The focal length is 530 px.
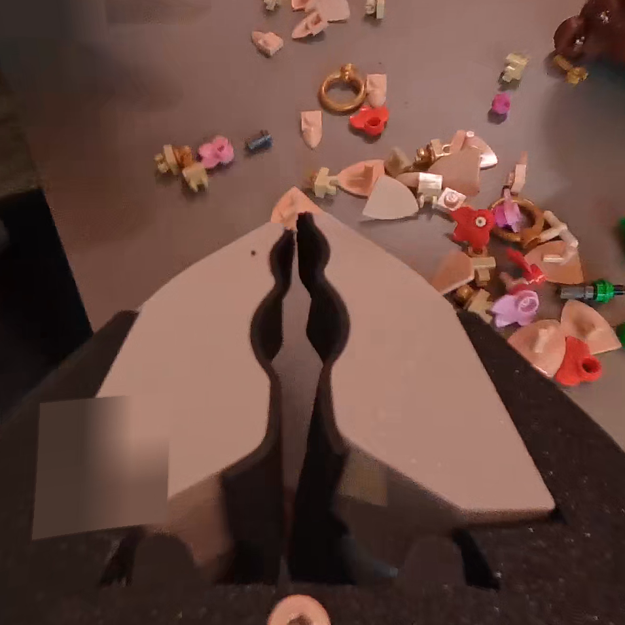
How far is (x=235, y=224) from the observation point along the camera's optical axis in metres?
0.190

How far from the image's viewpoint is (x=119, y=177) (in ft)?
0.654

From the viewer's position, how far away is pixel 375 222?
0.187 meters

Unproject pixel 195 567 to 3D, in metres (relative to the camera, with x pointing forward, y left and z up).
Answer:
(0.059, 0.013, -0.027)

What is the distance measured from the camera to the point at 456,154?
182mm

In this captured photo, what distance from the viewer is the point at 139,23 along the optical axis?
0.230 m

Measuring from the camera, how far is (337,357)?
86 mm

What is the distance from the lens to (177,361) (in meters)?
0.084

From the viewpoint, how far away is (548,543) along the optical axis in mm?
64

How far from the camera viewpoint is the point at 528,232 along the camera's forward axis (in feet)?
0.576

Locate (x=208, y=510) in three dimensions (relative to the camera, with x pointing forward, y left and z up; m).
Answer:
(0.069, 0.013, -0.024)
